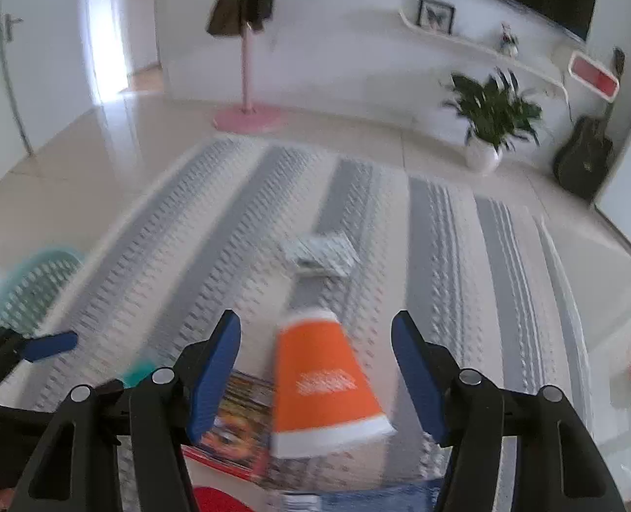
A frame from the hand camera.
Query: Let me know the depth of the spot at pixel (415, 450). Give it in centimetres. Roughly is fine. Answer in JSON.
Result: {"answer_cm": 22}
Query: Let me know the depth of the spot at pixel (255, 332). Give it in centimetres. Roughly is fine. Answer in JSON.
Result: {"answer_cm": 29}
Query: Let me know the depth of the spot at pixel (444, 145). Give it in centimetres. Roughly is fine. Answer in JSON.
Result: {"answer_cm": 146}
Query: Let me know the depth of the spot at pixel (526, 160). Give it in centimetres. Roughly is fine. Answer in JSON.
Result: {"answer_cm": 142}
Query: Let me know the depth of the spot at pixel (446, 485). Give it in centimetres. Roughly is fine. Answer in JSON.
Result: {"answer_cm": 4}
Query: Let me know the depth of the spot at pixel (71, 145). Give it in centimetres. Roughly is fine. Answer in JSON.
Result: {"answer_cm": 130}
